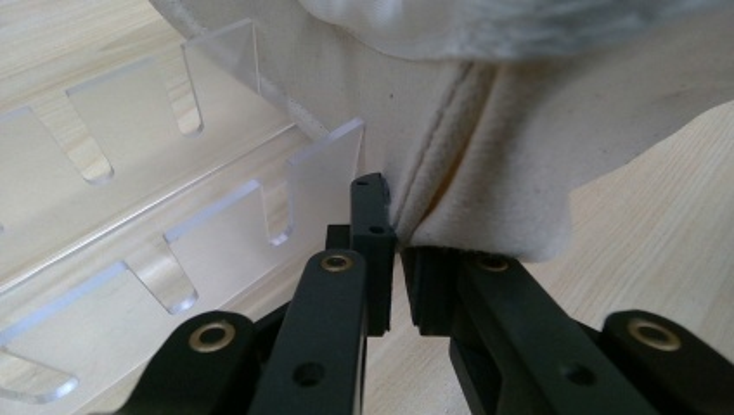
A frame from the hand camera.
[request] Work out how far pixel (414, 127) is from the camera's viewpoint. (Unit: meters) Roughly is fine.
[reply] Pixel (414, 127) sits about 0.08 m away.
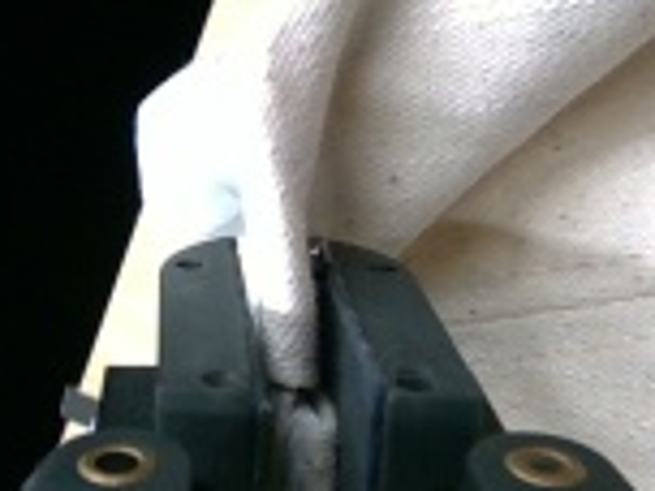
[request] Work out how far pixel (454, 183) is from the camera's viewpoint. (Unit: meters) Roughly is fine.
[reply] Pixel (454, 183) sits about 0.15 m away.
